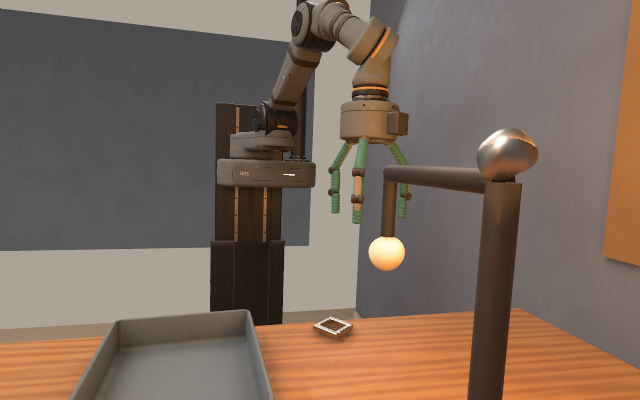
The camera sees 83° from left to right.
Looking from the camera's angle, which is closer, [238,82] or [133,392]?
[133,392]

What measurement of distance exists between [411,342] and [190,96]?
4532 mm

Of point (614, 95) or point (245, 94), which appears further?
point (245, 94)

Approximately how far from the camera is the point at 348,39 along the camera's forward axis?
2.065 feet

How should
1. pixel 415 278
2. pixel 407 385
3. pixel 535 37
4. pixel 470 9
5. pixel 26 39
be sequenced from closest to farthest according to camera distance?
pixel 407 385 → pixel 535 37 → pixel 470 9 → pixel 415 278 → pixel 26 39

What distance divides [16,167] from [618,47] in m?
5.331

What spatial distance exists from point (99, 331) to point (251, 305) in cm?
168.6

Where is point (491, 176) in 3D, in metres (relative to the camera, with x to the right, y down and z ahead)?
(0.139, -0.019, 0.295)

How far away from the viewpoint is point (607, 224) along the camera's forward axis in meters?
0.882

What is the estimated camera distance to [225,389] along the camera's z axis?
19.11 inches

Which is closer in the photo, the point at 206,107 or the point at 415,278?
the point at 415,278

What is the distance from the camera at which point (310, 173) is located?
111.7 centimetres

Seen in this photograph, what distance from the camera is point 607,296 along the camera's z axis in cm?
89.3

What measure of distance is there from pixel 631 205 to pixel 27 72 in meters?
5.364

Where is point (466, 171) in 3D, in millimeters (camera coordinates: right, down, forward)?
(134, -26, 334)

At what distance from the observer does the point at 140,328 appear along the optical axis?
1.899 feet

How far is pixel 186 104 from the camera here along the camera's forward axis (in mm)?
4525

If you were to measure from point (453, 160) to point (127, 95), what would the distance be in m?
4.174

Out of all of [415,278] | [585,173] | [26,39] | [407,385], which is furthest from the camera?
[26,39]

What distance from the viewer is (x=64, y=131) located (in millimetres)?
4247

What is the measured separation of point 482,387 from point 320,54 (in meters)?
0.734

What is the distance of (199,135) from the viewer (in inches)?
181.06

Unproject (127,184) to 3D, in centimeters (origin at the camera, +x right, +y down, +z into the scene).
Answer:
(-235.6, -19.0, 446.4)
